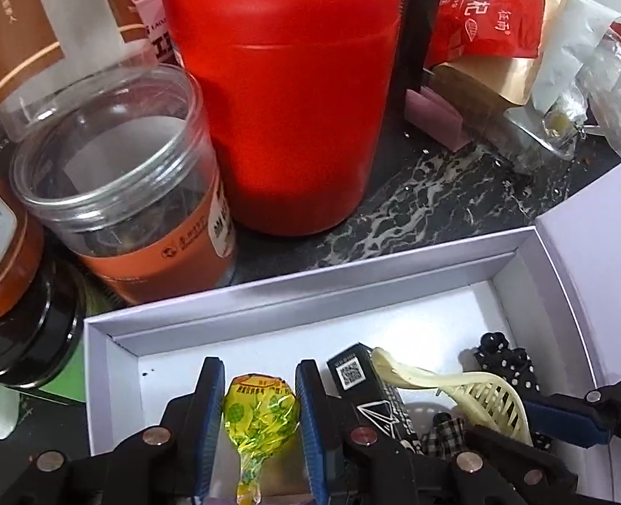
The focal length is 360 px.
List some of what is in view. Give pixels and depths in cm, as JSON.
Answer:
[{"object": "yellow lollipop", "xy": [259, 414], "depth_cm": 9.7}, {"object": "white box", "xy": [304, 285], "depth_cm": 14.3}]

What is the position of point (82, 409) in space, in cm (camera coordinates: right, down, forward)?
(-12.7, 8.8, 15.5)

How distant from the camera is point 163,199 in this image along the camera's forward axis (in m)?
0.116

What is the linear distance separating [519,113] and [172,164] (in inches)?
10.16

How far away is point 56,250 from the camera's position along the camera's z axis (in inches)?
4.75

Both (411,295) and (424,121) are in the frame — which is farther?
(424,121)

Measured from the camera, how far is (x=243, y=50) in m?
0.107

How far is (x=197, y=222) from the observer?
0.451ft

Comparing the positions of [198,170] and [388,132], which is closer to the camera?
[198,170]

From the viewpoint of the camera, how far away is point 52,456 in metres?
0.053

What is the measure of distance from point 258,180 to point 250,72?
0.198ft

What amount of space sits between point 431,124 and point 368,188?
82 mm

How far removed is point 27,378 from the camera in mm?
107

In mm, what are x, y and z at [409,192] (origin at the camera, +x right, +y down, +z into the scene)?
(69, -42, 238)

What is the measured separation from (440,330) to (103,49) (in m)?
0.199

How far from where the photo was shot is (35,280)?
0.109 meters

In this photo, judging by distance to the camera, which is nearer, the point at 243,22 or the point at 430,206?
the point at 243,22

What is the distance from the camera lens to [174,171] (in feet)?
0.372
